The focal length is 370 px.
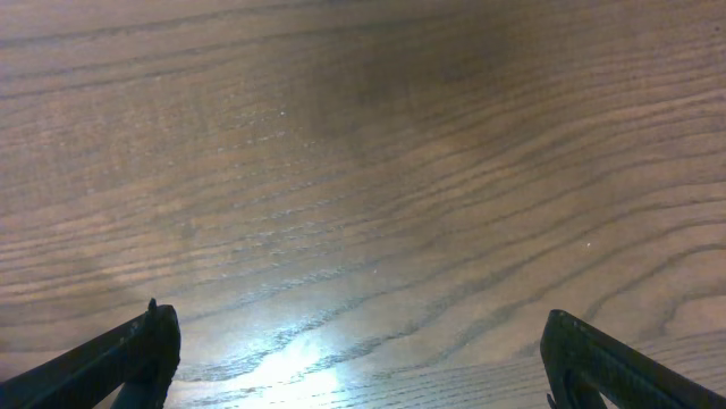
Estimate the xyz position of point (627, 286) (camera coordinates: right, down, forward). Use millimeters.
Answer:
(145, 45, 197)

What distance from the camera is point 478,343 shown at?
7.99 inches

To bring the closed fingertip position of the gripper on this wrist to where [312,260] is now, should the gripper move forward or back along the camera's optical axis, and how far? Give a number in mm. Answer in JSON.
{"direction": "forward", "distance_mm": 113}

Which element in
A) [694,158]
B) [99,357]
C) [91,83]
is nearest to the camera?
[99,357]

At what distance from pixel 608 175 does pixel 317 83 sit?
166 mm

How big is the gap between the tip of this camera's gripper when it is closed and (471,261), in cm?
12.4

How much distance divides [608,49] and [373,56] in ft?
0.412

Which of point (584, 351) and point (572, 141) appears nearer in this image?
point (584, 351)

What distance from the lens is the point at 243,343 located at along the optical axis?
0.694 ft

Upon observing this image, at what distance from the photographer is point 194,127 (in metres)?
0.210

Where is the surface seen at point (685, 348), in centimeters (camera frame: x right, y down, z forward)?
(17.5, 7.8, 19.6)

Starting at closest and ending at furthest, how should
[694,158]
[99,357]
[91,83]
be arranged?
[99,357]
[694,158]
[91,83]

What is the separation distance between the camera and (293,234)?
208mm

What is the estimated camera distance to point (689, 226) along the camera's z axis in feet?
0.638

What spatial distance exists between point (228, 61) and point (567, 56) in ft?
0.612

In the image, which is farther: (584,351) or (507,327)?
(507,327)

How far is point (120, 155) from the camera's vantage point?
0.213m

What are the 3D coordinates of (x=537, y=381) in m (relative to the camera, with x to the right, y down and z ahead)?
(0.098, 0.098, 0.201)

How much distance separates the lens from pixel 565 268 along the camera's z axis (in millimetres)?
199

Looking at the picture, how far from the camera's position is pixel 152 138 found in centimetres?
21.2

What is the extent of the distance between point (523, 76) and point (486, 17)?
0.038 m

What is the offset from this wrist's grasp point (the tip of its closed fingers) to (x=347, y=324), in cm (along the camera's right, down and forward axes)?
(-0.7, 3.4, 11.3)

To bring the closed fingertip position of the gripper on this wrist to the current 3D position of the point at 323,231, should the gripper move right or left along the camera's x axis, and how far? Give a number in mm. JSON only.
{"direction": "left", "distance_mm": 20}

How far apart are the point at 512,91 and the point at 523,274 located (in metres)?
0.100

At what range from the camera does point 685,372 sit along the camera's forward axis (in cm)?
19.6

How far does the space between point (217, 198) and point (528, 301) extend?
0.601 ft
